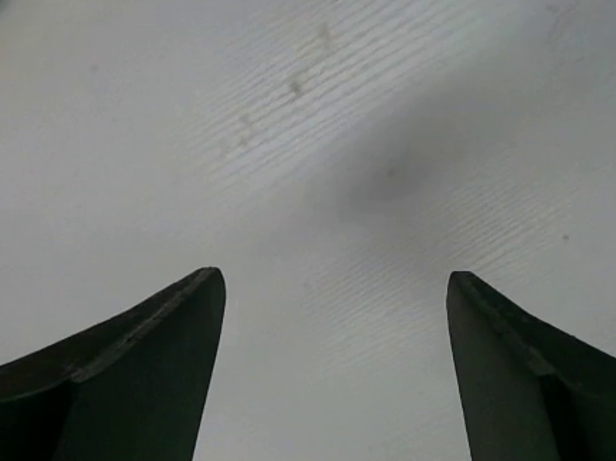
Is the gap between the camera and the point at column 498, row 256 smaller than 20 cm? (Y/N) N.
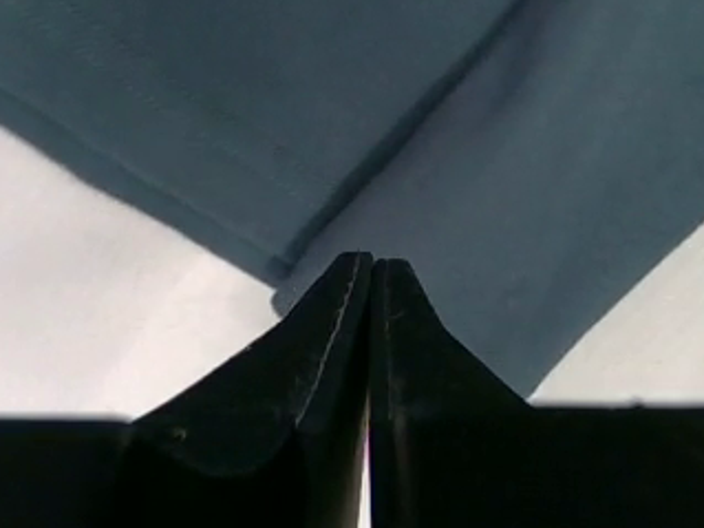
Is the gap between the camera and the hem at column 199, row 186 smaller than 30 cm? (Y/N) Y.
